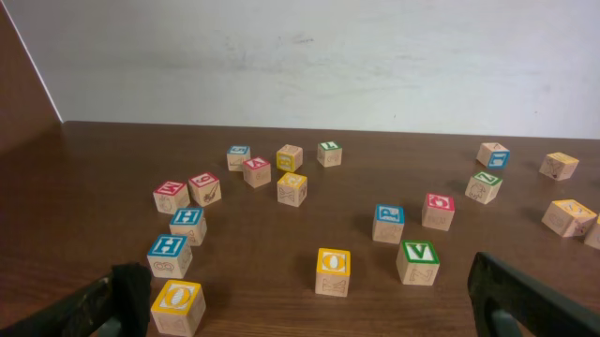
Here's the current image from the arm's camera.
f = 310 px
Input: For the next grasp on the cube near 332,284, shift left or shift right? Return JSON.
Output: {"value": "right"}
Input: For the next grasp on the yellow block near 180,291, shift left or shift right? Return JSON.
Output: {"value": "left"}
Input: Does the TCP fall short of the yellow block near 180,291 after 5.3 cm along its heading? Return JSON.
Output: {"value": true}
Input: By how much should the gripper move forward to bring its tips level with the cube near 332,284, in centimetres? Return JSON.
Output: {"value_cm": 13.6}
